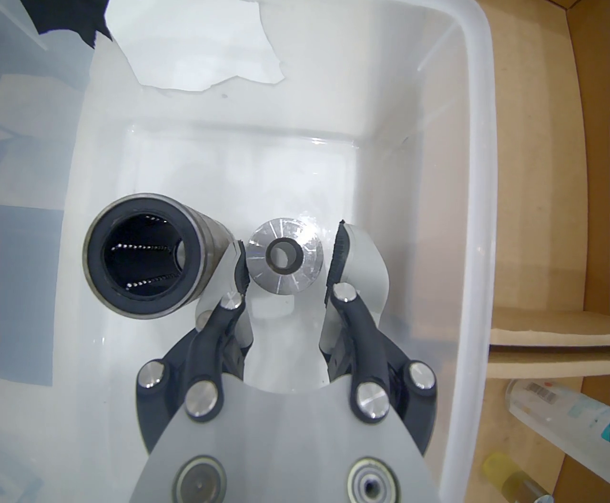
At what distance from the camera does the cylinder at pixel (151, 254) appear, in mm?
122
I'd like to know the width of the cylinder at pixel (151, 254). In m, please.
0.054
